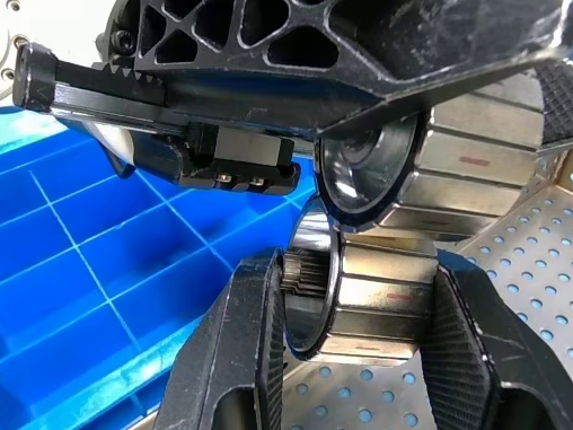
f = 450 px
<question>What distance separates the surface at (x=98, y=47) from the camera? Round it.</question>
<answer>Around 0.14 m</answer>
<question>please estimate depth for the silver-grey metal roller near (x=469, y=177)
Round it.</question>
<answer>Around 0.06 m</answer>
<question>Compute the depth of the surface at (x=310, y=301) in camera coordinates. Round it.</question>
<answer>Around 0.10 m</answer>
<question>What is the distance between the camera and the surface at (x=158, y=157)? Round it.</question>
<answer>Around 0.13 m</answer>
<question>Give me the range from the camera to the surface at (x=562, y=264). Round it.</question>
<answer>Around 0.26 m</answer>
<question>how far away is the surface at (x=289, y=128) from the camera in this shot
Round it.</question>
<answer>Around 0.08 m</answer>
